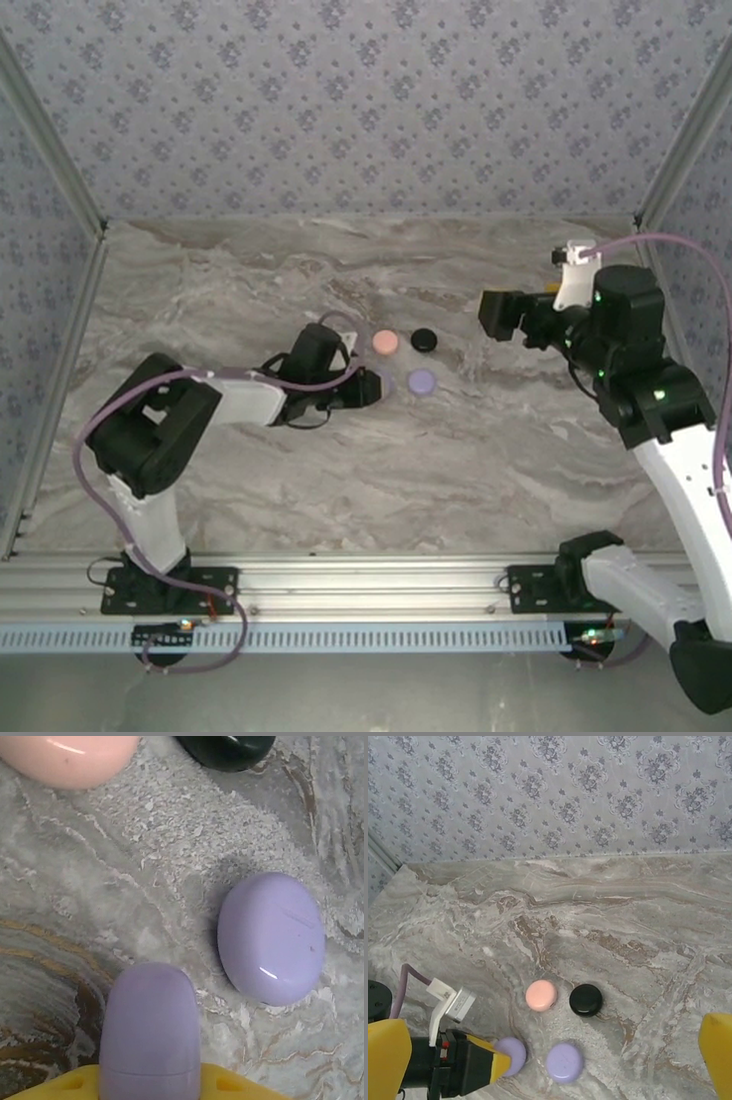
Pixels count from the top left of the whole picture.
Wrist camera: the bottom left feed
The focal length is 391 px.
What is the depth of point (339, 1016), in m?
0.189
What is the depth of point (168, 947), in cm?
12.9
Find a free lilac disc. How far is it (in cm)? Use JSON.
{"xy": [270, 939], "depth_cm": 13.4}
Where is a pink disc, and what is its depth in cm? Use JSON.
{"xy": [57, 740], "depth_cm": 9.2}
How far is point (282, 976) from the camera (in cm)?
13.6
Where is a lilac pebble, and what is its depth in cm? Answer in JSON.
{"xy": [149, 1053], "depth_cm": 7.0}
